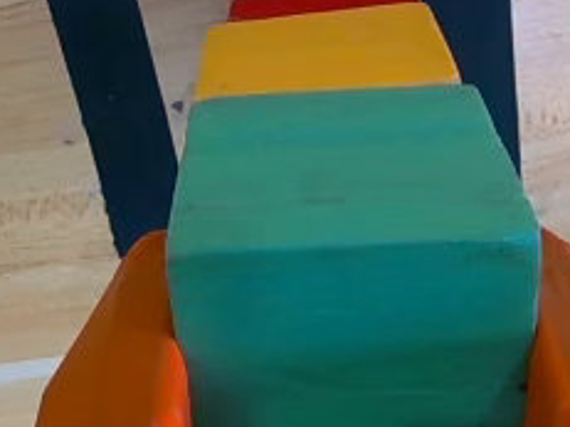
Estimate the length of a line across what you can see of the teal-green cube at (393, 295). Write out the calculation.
Actual size ≈ 4.5 cm
Opposite edges: (172, 306), (537, 288)
Apparent size = √((537 - 172)² + (306 - 288)²) = 365 px
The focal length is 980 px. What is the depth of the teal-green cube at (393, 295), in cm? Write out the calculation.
Distance from the camera = focal length · actual size / apparent size = 980 · 4.5 / 365 = 12.1 cm
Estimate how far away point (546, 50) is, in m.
0.221
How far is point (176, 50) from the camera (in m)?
0.221
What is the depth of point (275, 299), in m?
0.120
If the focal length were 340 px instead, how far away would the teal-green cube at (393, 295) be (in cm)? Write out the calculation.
Distance from the camera = focal length · actual size / apparent size = 340 · 4.5 / 365 = 4.2 cm
